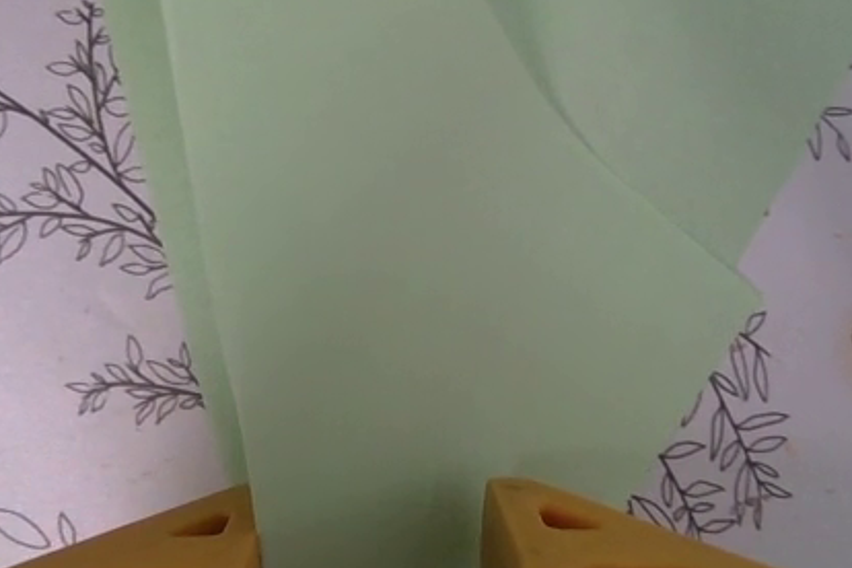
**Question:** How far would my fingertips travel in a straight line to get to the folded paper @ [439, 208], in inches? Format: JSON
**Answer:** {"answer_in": 1.4}

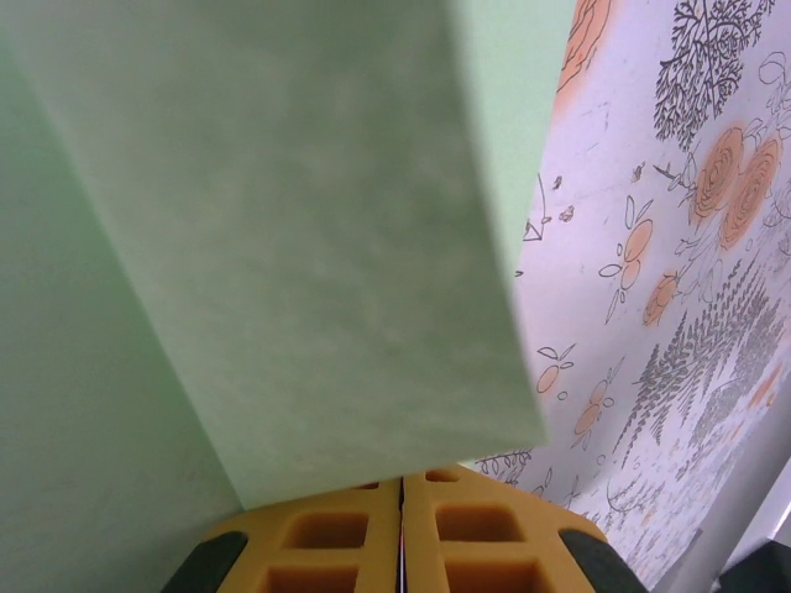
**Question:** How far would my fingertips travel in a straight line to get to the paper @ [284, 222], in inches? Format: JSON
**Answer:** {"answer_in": 2.5}

